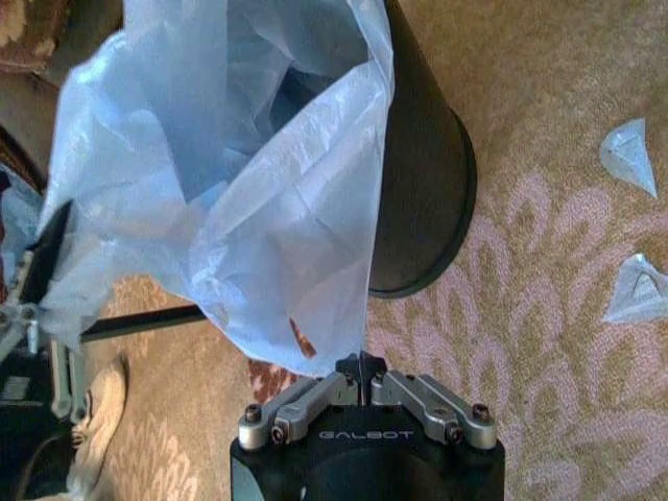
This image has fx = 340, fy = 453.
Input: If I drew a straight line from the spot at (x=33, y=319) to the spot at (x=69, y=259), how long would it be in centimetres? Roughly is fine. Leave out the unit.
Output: 3
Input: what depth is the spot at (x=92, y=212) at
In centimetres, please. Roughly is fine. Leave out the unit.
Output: 23
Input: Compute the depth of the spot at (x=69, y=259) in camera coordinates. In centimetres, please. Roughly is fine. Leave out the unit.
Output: 22
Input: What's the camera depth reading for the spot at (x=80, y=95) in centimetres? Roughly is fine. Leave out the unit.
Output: 22
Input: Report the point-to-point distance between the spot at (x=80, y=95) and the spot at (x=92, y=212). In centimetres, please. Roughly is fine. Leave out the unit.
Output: 6
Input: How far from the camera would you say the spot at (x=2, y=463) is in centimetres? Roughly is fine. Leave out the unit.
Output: 20
